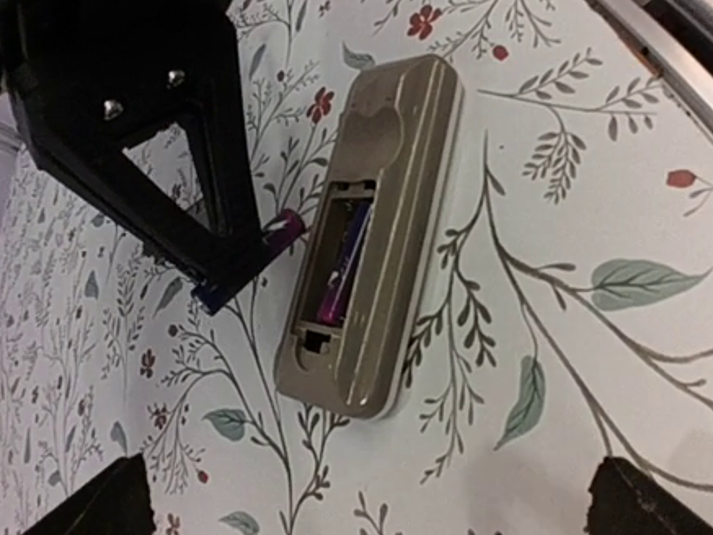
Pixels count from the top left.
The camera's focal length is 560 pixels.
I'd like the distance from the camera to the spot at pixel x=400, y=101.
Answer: I'd say 0.190 m.
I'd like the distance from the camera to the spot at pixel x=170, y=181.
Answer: I'd say 0.337 m.
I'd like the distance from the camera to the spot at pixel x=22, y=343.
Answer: I'd say 0.470 m.
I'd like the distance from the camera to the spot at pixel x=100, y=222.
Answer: I'd say 0.401 m.
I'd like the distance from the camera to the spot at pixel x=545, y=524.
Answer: I'd say 0.136 m.
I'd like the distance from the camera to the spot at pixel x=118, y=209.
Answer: I'd say 0.152 m.
